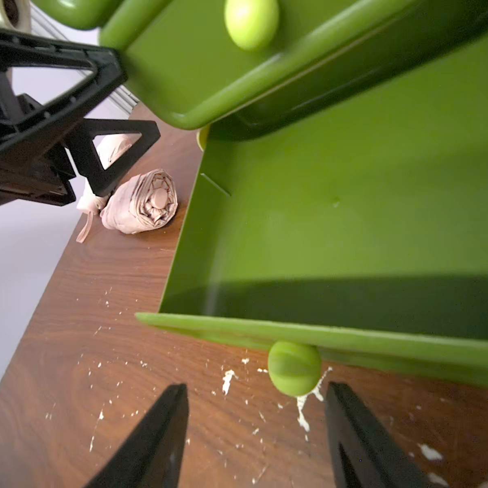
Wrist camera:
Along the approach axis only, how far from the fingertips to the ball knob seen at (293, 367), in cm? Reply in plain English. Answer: Counting only the direction the gripper points, the ball knob seen at (293, 367) is ahead of the jaw tips by 1.6cm.
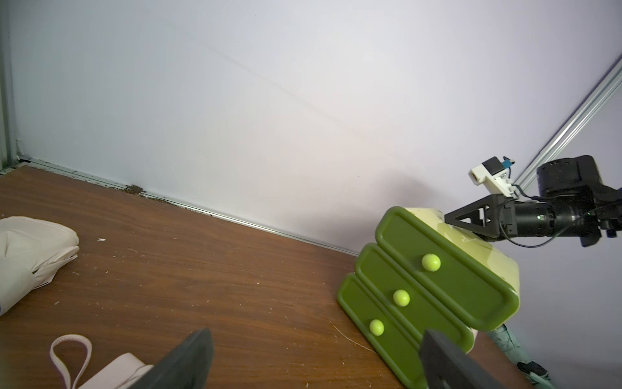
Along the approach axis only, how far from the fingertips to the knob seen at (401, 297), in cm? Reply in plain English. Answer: Counting only the direction the gripper points, the knob seen at (401, 297) is ahead of the jaw tips by 18.7cm.
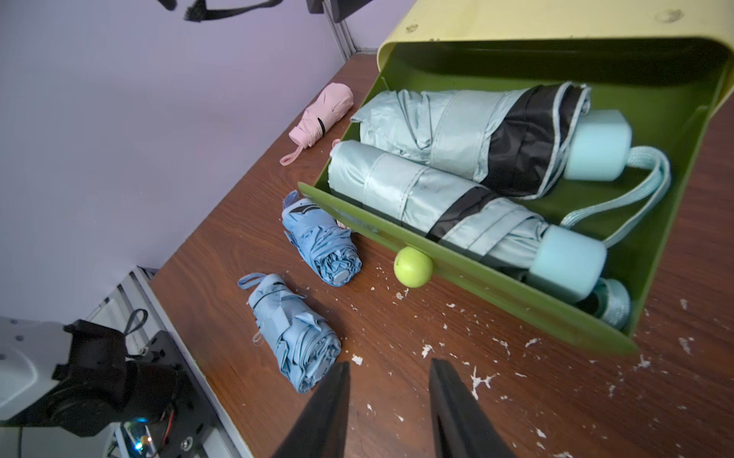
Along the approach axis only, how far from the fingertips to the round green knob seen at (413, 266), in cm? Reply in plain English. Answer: Counting only the direction the gripper points, the round green knob seen at (413, 266) is ahead of the jaw tips by 6.3cm.
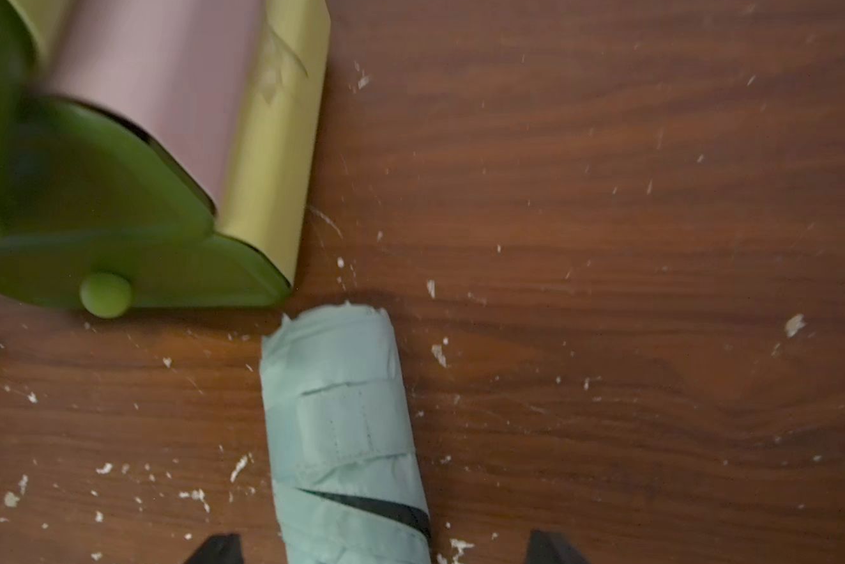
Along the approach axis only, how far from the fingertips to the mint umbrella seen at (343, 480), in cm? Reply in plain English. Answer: Counting only the direction the gripper points, the mint umbrella seen at (343, 480) is ahead of the jaw tips by 6.7cm.
